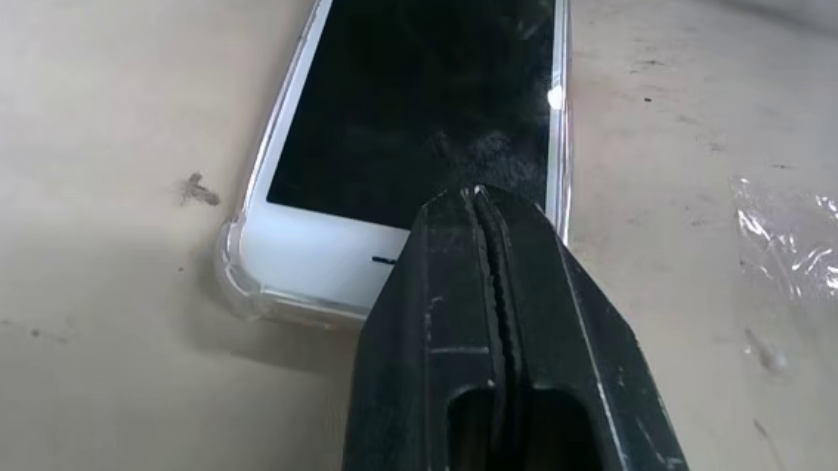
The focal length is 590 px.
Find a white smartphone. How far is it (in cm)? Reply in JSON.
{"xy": [424, 86], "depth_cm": 12.3}
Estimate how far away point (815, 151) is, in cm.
13.6
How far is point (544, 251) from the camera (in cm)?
7.4
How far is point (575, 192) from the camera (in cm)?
11.9
